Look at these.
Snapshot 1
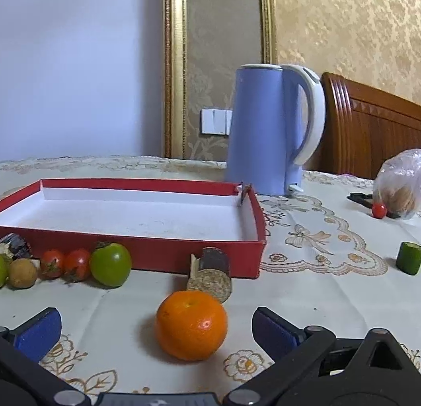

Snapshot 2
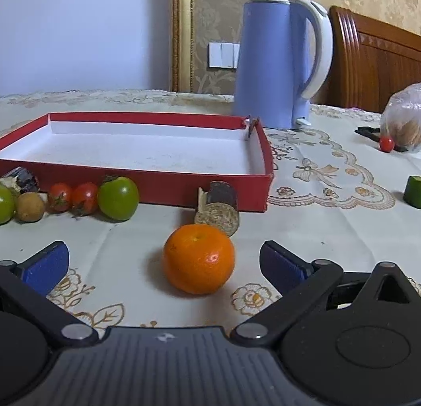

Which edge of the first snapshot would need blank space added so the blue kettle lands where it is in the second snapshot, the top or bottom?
bottom

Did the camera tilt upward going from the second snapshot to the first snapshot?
yes

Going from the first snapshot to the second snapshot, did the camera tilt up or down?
down

